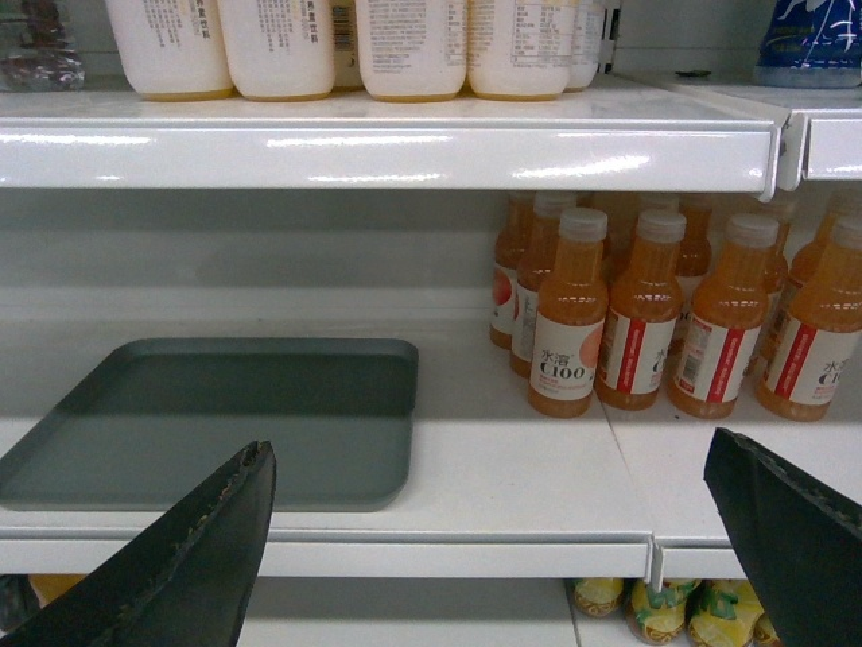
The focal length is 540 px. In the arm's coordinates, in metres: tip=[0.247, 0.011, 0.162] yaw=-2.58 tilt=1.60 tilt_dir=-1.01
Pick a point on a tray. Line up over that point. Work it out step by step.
Tray: at (354, 454)
Going straight down, the gripper lands: below the image
Error right in the image ≈ -0.088 m
Error up in the image ≈ 0.286 m
Image right, in the arm's axes = (cos(yaw), sin(yaw)) = (cos(-2.58), sin(-2.58)) = (-0.846, -0.533)
Image up, in the arm's axes = (-sin(yaw), cos(yaw)) = (0.533, -0.846)
Move = error right * image right + error up * image up = -0.088 * (-0.846, -0.533) + 0.286 * (0.533, -0.846) = (0.227, -0.195) m
Target = tip + move = (0.247, 0.011) + (0.227, -0.195) = (0.474, -0.184) m
Length of the move = sqrt(0.227^2 + (-0.195)^2) = 0.299 m
Lined up before moving (within 0.02 m)? 0.299 >= 0.02, so no
